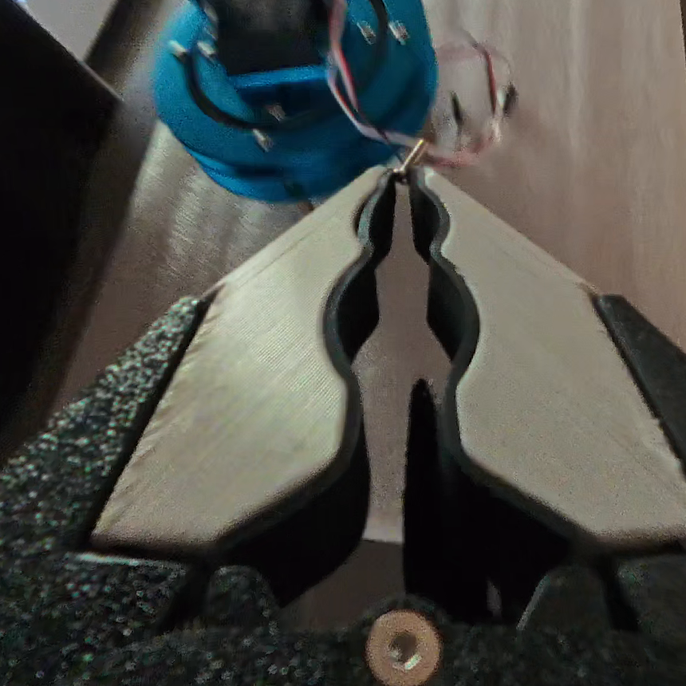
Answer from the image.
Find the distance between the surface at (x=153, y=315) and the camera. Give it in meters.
0.320 meters.
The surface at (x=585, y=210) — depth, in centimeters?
27.3 centimeters.
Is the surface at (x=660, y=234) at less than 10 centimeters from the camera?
Nope.
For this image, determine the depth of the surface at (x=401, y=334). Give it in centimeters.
28.0 centimeters.
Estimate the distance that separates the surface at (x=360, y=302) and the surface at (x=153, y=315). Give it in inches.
9.2 inches.
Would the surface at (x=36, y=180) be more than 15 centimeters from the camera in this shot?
Yep.
